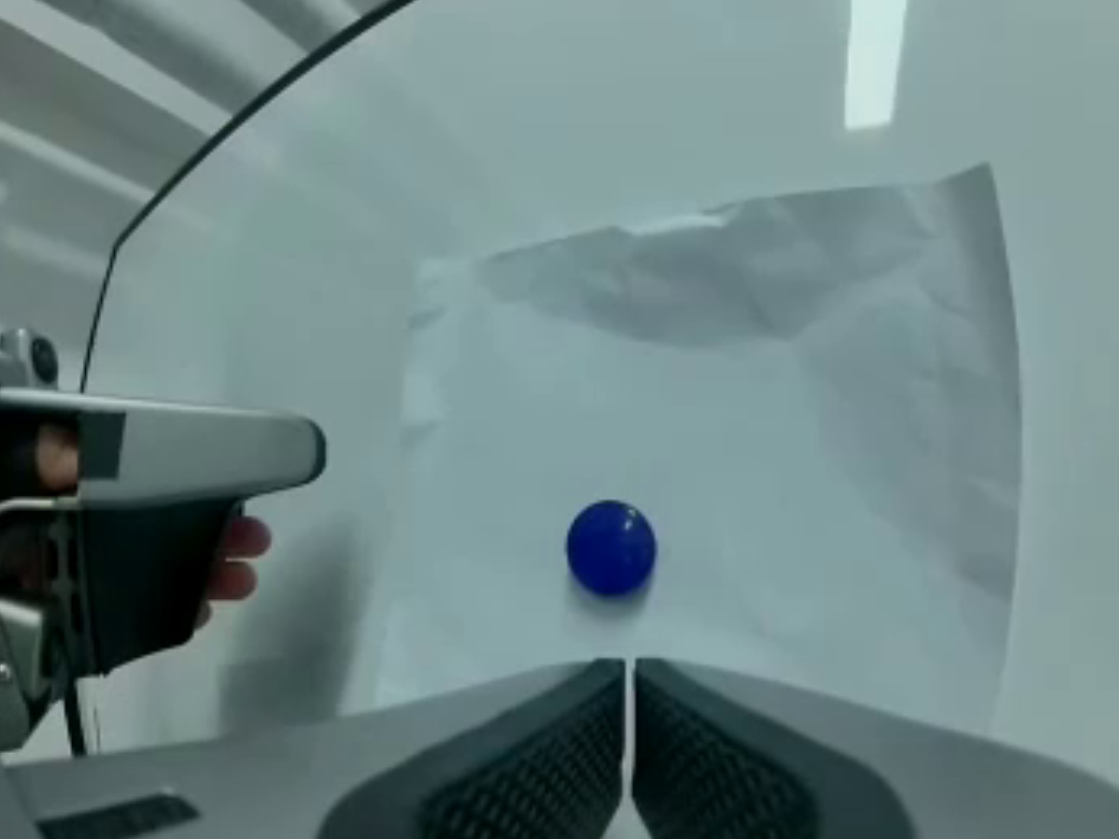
how wide would u say the blue magnet located at [611, 550] is

2.7 cm

depth of the paper located at [801, 372]

14.1 cm

Give the depth of the blue magnet located at [611, 550] relative to the camera.

14.0 cm

